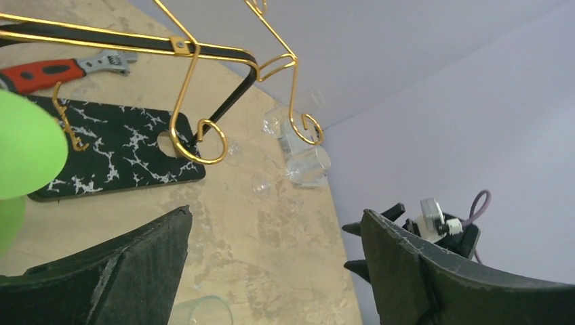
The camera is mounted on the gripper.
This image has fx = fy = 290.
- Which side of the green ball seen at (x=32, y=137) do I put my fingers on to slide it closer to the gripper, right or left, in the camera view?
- left
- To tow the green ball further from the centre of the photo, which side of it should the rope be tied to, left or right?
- left
